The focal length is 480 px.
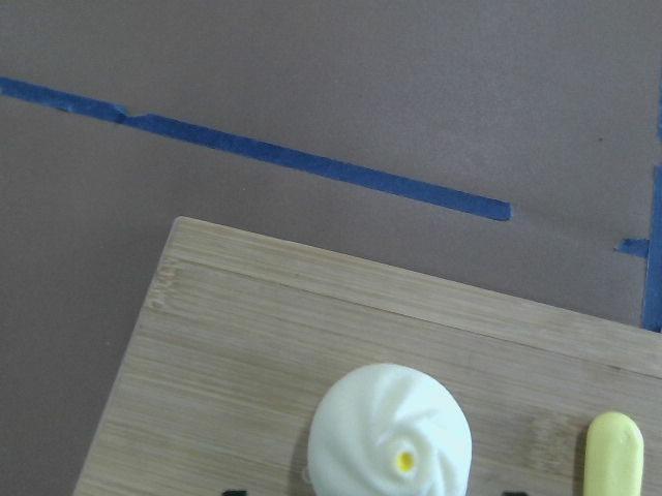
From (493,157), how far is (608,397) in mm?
117

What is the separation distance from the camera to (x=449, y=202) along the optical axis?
0.227 meters

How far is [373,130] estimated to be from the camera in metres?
0.237

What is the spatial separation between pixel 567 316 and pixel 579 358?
0.056ft

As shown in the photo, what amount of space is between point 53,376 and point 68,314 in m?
0.026

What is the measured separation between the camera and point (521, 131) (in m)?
0.239

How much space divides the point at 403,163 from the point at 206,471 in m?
0.158

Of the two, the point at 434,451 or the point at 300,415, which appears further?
the point at 300,415

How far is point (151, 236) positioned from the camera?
218mm

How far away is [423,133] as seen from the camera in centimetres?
23.7

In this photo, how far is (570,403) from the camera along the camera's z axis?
189 millimetres

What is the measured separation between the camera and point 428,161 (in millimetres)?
233

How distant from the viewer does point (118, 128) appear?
9.17 inches

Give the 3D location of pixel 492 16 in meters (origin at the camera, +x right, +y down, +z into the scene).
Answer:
(0.087, -0.125, 0.258)

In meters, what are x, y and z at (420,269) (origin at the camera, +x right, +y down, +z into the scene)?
(0.040, 0.010, 0.217)

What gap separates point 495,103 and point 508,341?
0.122 meters

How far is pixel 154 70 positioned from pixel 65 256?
10.2cm

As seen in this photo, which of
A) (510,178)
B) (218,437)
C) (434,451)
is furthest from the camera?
(510,178)

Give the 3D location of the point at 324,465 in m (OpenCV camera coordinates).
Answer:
(-0.003, 0.073, 0.159)

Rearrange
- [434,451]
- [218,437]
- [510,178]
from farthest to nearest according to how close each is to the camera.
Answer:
[510,178] > [218,437] > [434,451]

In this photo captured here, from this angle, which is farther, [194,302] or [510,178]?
[510,178]

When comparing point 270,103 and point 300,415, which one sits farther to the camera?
point 270,103

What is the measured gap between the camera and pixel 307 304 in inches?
7.78
